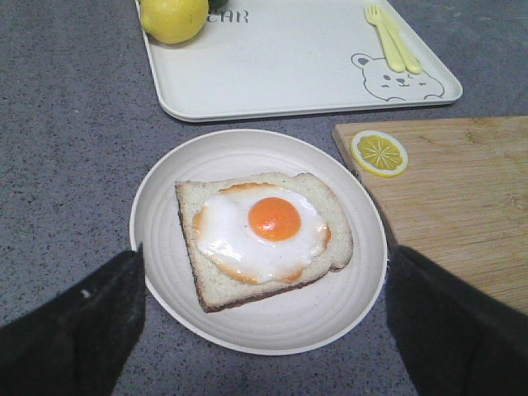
Query: What is the forward (approach-axis) distance from the jaw tips to the plate located at 298,321 (inches)?
Result: About 5.6 inches
Query: Move the end effector until it points at the plate located at 298,321 — how far in each direction, sideways and vertical (inches)?
Result: 1.0 inches to the right, then 5.0 inches down
